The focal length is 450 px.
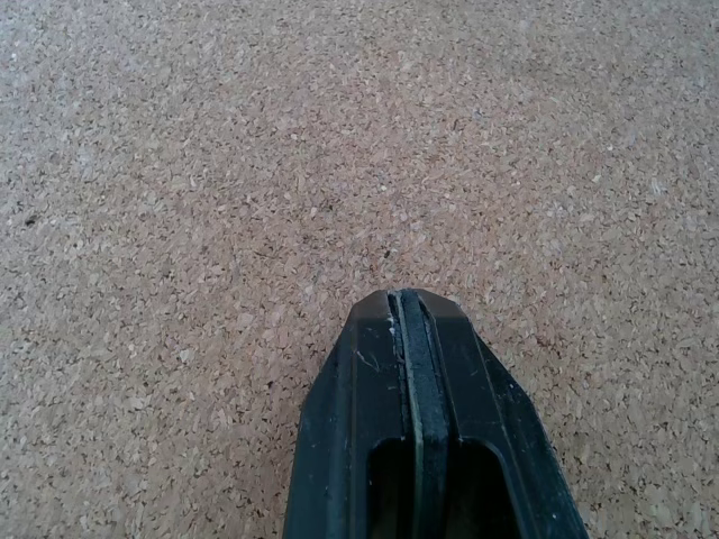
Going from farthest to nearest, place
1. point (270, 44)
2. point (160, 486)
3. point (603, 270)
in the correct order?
point (270, 44) > point (603, 270) > point (160, 486)

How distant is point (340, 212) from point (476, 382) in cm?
6.4

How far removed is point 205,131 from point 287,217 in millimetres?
37

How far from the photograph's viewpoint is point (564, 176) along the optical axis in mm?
123

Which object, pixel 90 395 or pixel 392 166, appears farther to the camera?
pixel 392 166

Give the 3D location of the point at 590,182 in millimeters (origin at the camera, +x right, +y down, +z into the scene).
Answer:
(64, -25, 122)

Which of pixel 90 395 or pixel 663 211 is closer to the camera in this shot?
pixel 90 395

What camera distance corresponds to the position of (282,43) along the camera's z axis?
0.139m

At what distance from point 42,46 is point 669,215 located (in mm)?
192

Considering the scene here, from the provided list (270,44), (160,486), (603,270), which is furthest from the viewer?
(270,44)

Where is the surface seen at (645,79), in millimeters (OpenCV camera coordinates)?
(89, -60, 136)

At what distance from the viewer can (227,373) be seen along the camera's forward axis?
10.1 centimetres

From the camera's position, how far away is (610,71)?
13.7 centimetres

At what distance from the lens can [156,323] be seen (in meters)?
0.105

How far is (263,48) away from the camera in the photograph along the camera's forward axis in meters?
0.138

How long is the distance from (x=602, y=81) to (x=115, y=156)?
0.480 ft

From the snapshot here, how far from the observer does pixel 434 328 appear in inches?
3.00

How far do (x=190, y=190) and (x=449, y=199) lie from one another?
0.228 ft

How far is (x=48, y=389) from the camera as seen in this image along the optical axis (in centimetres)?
9.8

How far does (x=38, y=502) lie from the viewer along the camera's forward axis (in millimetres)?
90

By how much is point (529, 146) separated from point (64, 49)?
0.145 meters

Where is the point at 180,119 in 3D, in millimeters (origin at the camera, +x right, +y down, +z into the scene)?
(-52, -44, 127)

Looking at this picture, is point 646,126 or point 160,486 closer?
point 160,486
